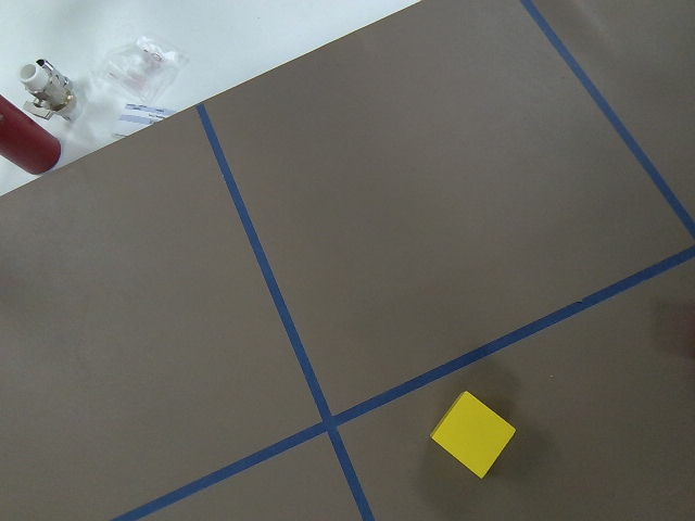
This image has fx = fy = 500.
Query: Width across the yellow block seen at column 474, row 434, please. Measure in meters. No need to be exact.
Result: Around 0.05m
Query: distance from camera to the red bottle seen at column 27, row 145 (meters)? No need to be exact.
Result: Around 0.69m
